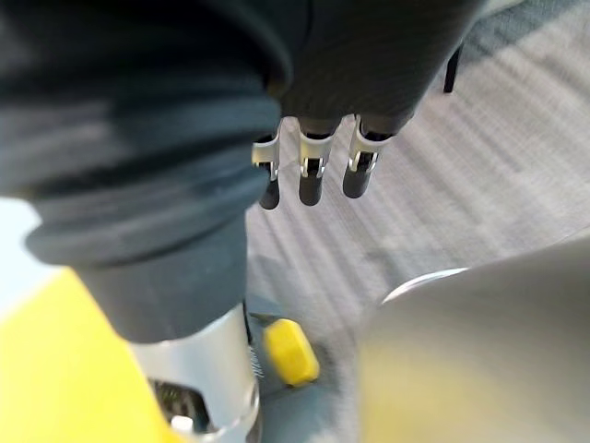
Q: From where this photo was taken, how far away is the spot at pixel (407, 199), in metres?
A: 0.612 metres
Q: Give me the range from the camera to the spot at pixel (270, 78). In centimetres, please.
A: 5.4 centimetres
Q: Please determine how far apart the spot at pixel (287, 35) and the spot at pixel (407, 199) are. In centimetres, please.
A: 62.4 centimetres
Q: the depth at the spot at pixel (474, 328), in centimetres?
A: 14.8 centimetres
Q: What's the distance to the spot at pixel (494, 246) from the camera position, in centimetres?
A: 52.4 centimetres
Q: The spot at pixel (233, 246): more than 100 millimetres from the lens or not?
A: no
